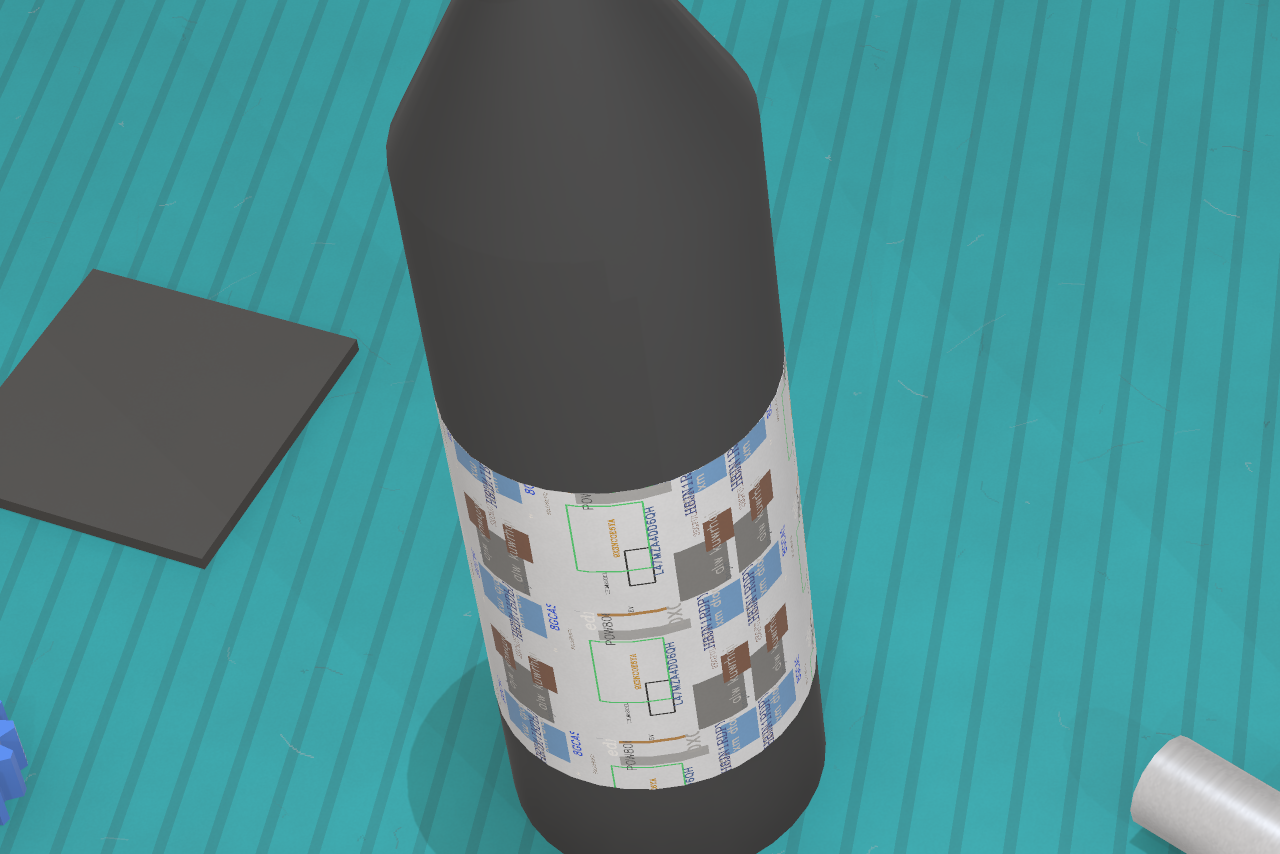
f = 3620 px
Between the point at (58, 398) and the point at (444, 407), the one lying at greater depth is the point at (58, 398).
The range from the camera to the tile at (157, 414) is 44.1 in.
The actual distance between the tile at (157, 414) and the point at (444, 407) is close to 10.1 in.
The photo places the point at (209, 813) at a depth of 40.0 in.
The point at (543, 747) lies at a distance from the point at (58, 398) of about 9.8 in.
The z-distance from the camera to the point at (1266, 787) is 37.6 in.
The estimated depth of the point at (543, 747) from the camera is 37.8 in.
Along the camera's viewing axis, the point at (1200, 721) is 39.5 in out.
